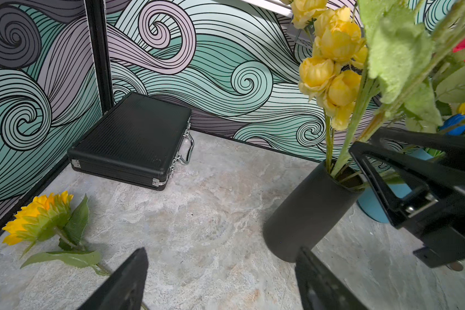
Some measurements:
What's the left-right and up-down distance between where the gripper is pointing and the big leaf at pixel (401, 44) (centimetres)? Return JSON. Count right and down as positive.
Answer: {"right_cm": 14.5, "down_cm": -8.9}
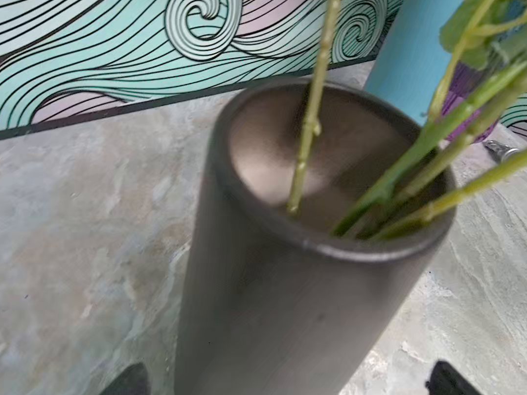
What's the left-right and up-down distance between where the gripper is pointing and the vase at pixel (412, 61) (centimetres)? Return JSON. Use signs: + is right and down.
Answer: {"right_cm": 14.9, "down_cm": -3.6}
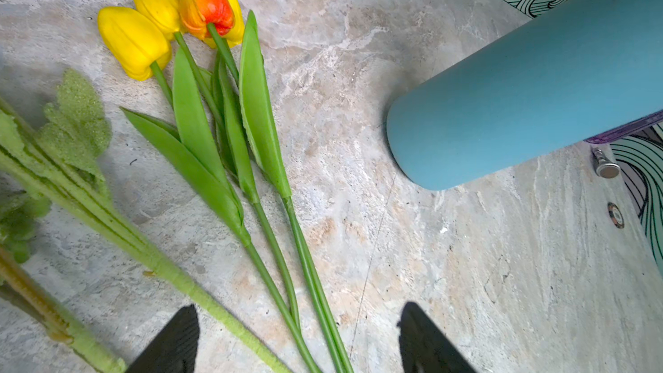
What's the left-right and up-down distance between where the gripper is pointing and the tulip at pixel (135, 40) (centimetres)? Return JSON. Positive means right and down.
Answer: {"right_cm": -10.2, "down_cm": -5.6}
